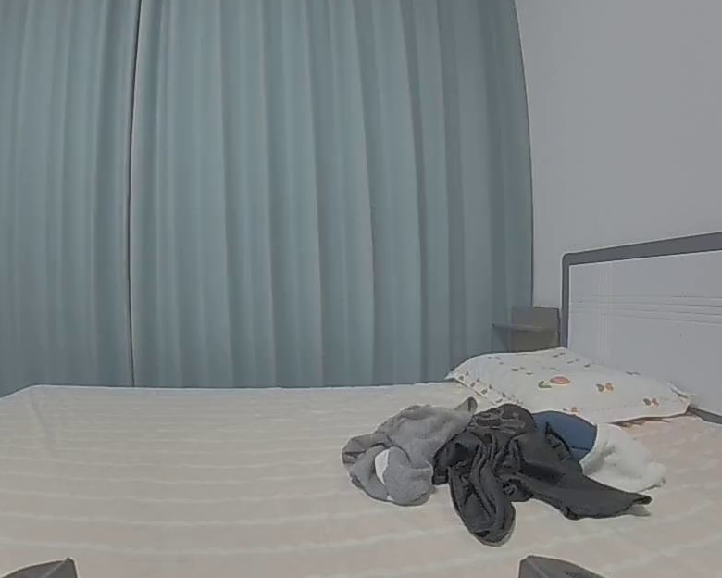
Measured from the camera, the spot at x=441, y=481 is 75 cm away.
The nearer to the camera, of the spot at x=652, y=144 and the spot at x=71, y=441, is the spot at x=71, y=441.
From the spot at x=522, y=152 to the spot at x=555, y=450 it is 162 cm.
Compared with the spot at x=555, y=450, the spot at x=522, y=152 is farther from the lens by 131 cm.
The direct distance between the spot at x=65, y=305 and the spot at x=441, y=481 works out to 172 cm.
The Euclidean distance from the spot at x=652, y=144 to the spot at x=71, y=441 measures 170 cm.
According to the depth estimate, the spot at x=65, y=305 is 177 cm from the camera.
